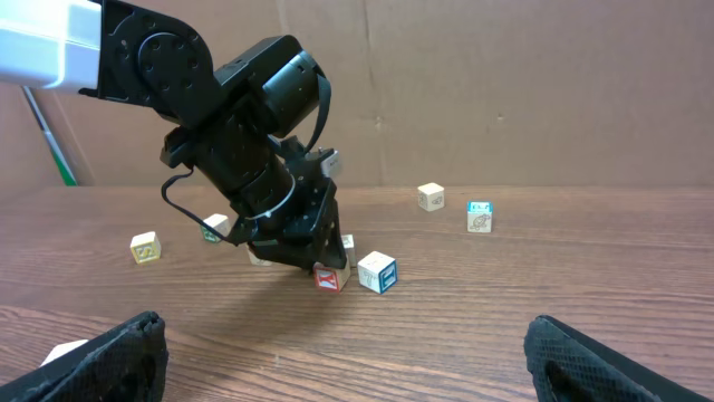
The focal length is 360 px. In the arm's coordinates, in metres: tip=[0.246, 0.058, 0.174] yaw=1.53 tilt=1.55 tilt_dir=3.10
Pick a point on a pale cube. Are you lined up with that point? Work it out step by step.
Pale cube: pixel (377, 264)
Spot straight below the gripper: below the picture
Gap right in the picture ~ 0.006 m
Gap up in the picture ~ 0.251 m
Picture right, in the arm's axes = (cos(yaw), sin(yaw)) = (cos(1.53), sin(1.53)) = (0.041, 0.999)
Picture up, in the arm's axes = (-sin(yaw), cos(yaw)) = (-0.999, 0.041)
Move = gap right * picture right + gap up * picture up = 0.006 * (0.041, 0.999) + 0.251 * (-0.999, 0.041) = (-0.251, 0.016) m
New position = tip + move = (0.246, 0.058) + (-0.251, 0.016) = (-0.005, 0.074) m
Length of the move = sqrt((-0.251)**2 + 0.016**2) = 0.252 m
Lined up (within 0.02 m)? 0.252 >= 0.02, so no
